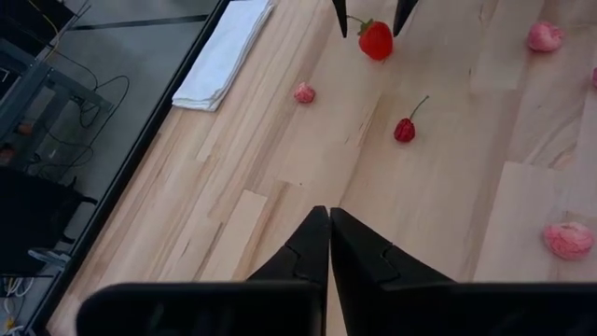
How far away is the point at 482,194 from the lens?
0.279 meters

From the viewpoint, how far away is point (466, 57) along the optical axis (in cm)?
34.3

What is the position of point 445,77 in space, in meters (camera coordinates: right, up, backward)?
(0.166, 0.108, -0.345)

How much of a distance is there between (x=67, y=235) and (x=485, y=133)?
2.580m

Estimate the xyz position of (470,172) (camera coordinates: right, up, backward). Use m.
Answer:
(0.165, -0.001, -0.292)

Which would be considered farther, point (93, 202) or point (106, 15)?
point (106, 15)

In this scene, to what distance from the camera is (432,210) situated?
0.293m

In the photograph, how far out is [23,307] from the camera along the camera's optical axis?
2.148 meters

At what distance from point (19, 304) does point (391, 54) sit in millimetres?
3041

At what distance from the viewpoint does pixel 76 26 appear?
3.976m

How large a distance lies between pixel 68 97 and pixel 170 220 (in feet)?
9.988

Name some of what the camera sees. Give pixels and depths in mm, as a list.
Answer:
- small cherry (405, 130): 320 mm

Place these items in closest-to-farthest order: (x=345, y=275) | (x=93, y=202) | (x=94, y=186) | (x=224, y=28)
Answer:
(x=345, y=275)
(x=224, y=28)
(x=93, y=202)
(x=94, y=186)

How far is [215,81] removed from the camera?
1.675ft

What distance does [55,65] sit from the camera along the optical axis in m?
3.614

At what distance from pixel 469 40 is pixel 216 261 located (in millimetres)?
403

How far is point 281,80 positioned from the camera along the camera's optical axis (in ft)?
1.515

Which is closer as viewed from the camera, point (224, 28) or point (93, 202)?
point (224, 28)
